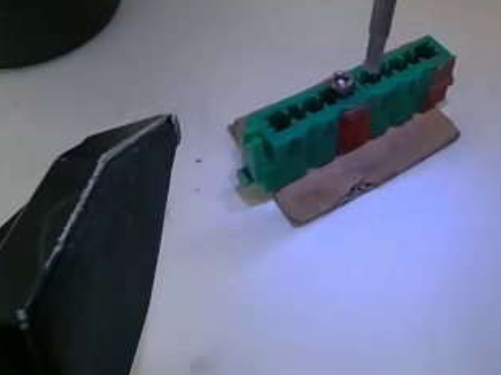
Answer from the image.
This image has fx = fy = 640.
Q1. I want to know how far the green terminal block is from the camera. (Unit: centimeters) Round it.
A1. 12 centimetres.

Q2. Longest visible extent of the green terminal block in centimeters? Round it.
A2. 5 centimetres.

